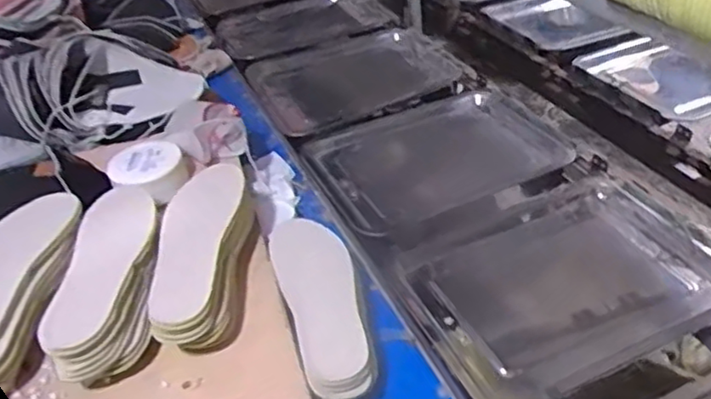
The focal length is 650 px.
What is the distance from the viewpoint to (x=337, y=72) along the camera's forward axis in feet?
4.78

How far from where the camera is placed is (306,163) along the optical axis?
3.513 ft

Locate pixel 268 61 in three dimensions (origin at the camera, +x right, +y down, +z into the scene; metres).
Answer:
(-0.184, -0.291, 1.376)

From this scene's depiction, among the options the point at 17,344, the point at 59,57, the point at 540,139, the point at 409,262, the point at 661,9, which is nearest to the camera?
the point at 661,9

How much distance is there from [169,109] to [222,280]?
512 mm

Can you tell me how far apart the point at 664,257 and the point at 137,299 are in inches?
24.40

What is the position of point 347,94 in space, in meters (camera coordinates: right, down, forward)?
(-0.019, -0.241, 1.503)

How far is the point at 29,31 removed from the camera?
126.0 cm

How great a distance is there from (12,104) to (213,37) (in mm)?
591

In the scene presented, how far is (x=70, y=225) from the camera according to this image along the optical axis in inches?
32.50

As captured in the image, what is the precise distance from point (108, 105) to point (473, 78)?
669 millimetres

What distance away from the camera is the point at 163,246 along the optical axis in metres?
0.79

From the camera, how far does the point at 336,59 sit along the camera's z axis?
144.0 centimetres

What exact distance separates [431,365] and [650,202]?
36.8cm

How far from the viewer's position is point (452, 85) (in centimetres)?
118.9

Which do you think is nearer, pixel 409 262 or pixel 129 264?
pixel 129 264

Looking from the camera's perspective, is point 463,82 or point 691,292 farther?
point 463,82

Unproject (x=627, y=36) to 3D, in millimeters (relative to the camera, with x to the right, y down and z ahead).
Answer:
(533, -320, 1278)

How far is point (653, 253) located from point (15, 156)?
0.99 metres

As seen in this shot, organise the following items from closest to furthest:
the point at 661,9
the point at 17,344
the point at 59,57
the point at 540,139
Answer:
the point at 661,9 < the point at 17,344 < the point at 540,139 < the point at 59,57

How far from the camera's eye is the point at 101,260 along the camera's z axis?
73.5cm

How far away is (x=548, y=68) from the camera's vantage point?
1211mm

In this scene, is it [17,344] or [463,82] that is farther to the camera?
[463,82]
